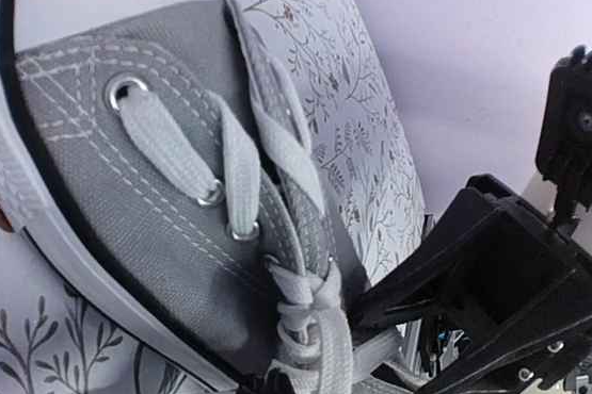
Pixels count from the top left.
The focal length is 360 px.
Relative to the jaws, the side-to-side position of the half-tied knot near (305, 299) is 0.4 inches right.
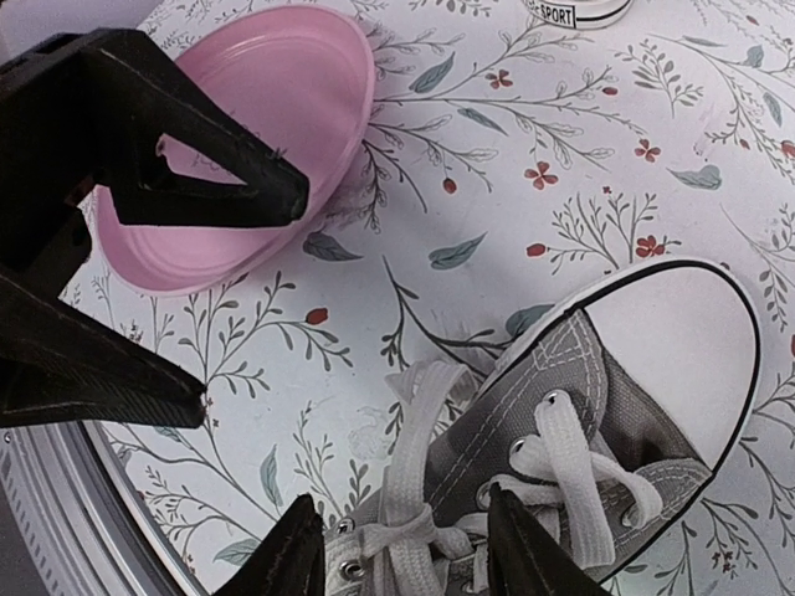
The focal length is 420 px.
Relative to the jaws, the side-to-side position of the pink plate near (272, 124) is 2.9 inches left.
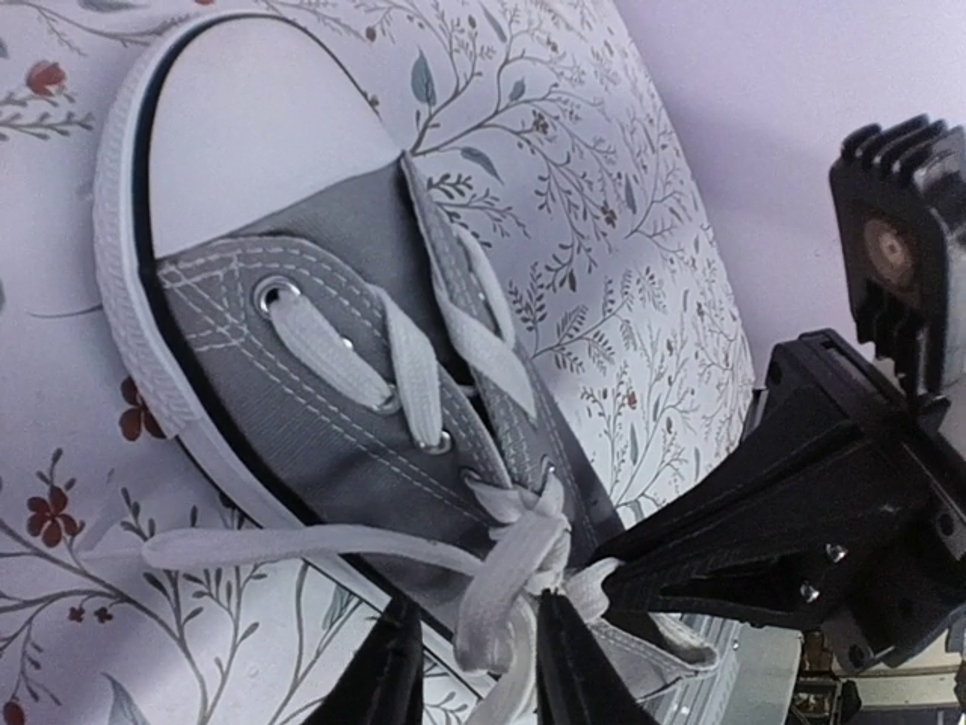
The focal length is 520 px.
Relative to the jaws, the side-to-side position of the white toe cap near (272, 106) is 1.7 inches left.
